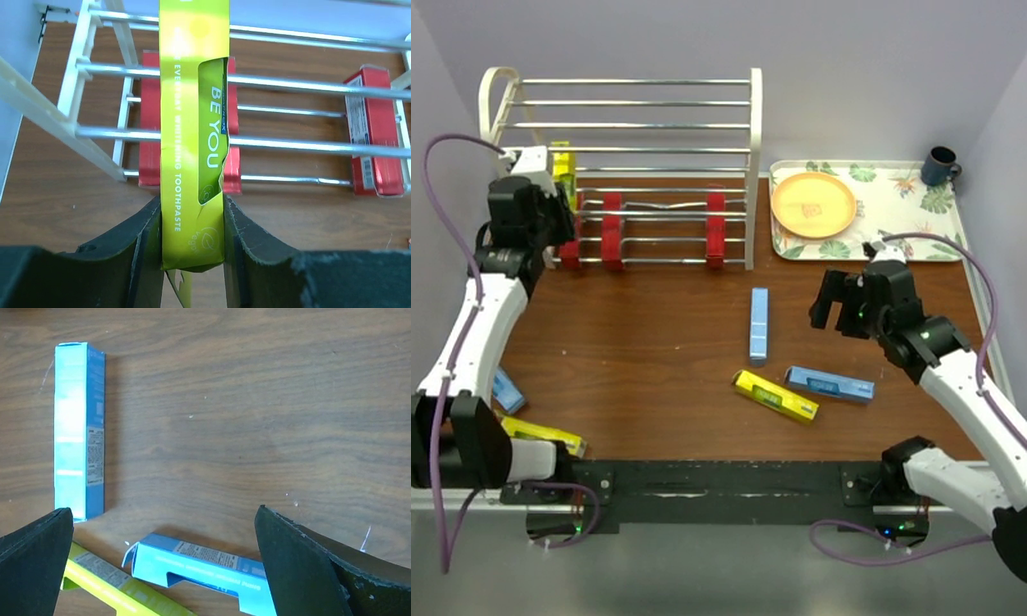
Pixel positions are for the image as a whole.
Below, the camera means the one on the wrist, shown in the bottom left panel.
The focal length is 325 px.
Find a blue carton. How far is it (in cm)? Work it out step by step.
Pixel: (79, 429)
Edge pixels: (79, 522), (80, 343)
Size in the image = sqrt((80 - 79)**2 + (522 - 343)**2) = 179 px
True size ~ 16.0 cm
Distance from the camera = focal length * true size / size in the image = 325 * 16.0 / 179 = 29.1 cm
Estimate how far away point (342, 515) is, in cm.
26.7
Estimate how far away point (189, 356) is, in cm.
29.2
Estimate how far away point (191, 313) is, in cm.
28.9
